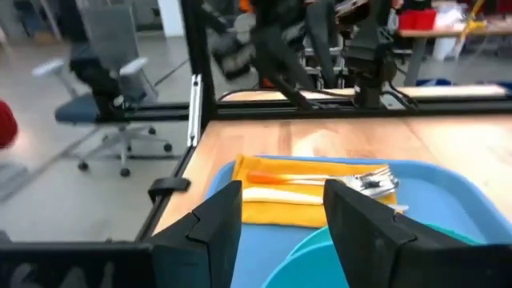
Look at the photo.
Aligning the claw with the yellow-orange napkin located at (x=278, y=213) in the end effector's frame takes 1.6 cm to the right and 14.4 cm down.
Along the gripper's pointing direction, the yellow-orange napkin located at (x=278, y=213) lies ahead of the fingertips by 18.7 cm.
